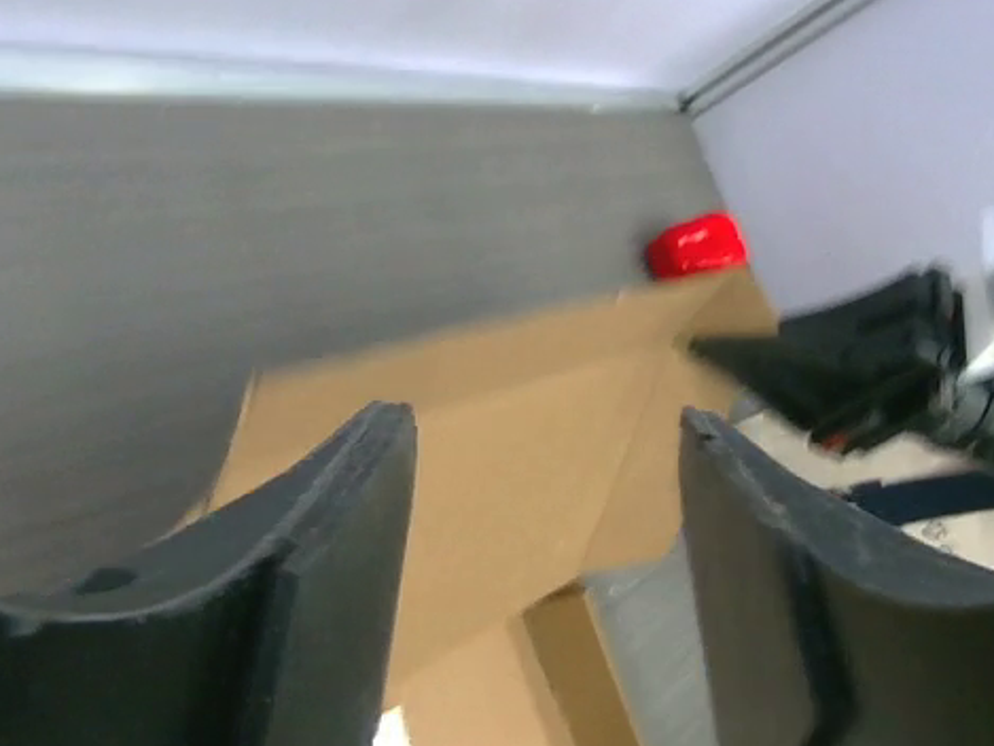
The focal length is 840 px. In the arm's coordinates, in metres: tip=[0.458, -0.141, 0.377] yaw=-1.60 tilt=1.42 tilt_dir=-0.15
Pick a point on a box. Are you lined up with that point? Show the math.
Box: at (547, 412)
Going straight down, the gripper lands at: (72, 632)
Offset right in the picture: about 0.145 m
Offset up in the picture: about 0.092 m
Picture right, in the arm's axes = (cos(yaw), sin(yaw)) = (cos(-1.60), sin(-1.60)) = (-0.029, -1.000)
Picture up, in the arm's axes = (-sin(yaw), cos(yaw)) = (1.000, -0.029)
Move = offset right * picture right + offset up * picture up = 0.145 * (-0.029, -1.000) + 0.092 * (1.000, -0.029) = (0.088, -0.148) m
Target = tip + move = (0.458, -0.141) + (0.088, -0.148) = (0.546, -0.289) m
Distance to move = sqrt(0.088^2 + (-0.148)^2) = 0.172 m
Lined up (within 0.02 m)? 0.172 >= 0.02, so no
